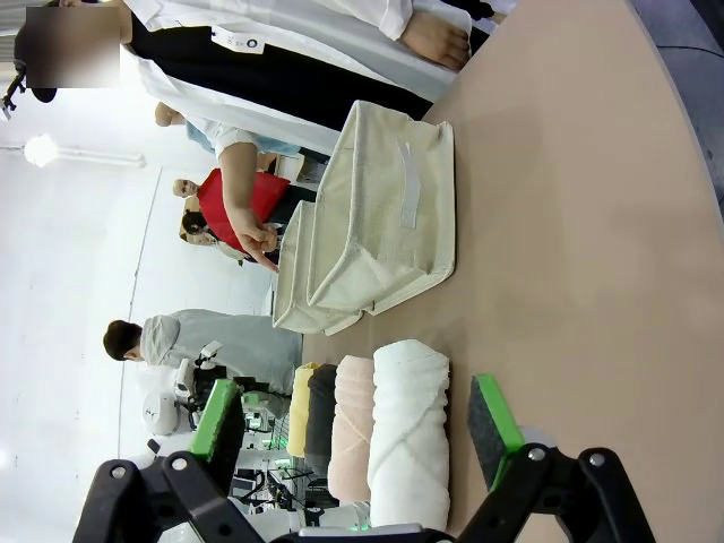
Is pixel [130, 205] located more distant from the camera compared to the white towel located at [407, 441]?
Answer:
Yep.
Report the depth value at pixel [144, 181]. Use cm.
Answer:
Close to 446.5 centimetres.
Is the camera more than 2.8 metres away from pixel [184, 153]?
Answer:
Yep.
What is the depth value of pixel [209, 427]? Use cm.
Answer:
It's 10.5 centimetres away.
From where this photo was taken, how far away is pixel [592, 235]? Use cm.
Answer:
The camera is 27.9 centimetres from pixel [592, 235].
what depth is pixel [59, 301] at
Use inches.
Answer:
Maybe 147.0 inches.
